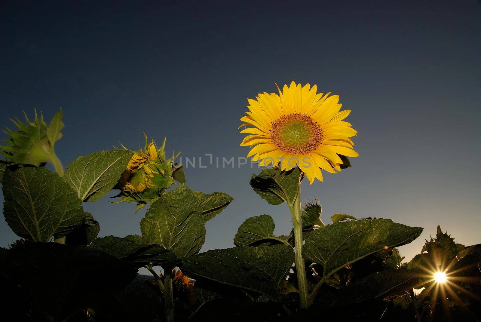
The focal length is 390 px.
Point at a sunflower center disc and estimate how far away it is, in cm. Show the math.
Location: (296, 133)
Edges: (271, 130), (321, 137)
Size in the image = sqrt((321 - 271)^2 + (137 - 130)^2) = 50 px
Actual size ≈ 9.9 cm
Depth = focal length * actual size / size in the image = 390 * 9.9 / 50 = 77.2 cm
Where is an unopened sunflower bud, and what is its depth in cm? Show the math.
Location: (148, 176)
Edges: (117, 202), (177, 154)
Size in the image = sqrt((177 - 117)^2 + (202 - 154)^2) = 77 px
Actual size ≈ 12.4 cm
Depth = focal length * actual size / size in the image = 390 * 12.4 / 77 = 62.8 cm
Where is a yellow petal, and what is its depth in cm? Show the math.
Location: (343, 150)
Edges: (326, 145), (359, 155)
Size in the image = sqrt((359 - 326)^2 + (155 - 145)^2) = 34 px
Actual size ≈ 6.1 cm
Depth = focal length * actual size / size in the image = 390 * 6.1 / 34 = 70.0 cm
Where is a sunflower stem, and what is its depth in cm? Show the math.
Location: (299, 249)
Edges: (299, 180), (303, 307)
Size in the image = sqrt((303 - 299)^2 + (307 - 180)^2) = 127 px
Actual size ≈ 18.0 cm
Depth = focal length * actual size / size in the image = 390 * 18.0 / 127 = 55.3 cm
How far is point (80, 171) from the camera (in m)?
0.502
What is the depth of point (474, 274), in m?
0.565
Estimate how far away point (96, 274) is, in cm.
38.3
